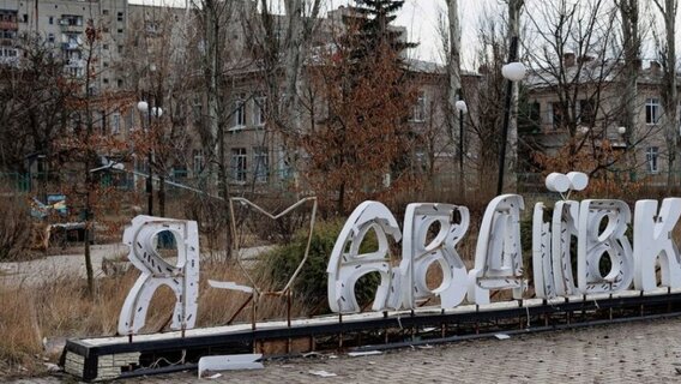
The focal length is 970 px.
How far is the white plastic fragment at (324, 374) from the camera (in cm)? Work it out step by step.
Opposite edges: (309, 373), (336, 373)
Physical size ≈ 25.4 cm
Apparent size = 336 − 309 = 27 px
Distance from the camera = focal length × physical size / apparent size = 970 × 25.4 / 27 = 912.5 cm
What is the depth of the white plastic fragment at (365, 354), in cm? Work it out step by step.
Opposite edges: (347, 355), (382, 352)
Physical size ≈ 38.0 cm
Apparent size = √((382 − 347)² + (355 − 352)²) = 35 px
Distance from the camera = focal length × physical size / apparent size = 970 × 38.0 / 35 = 1053.1 cm
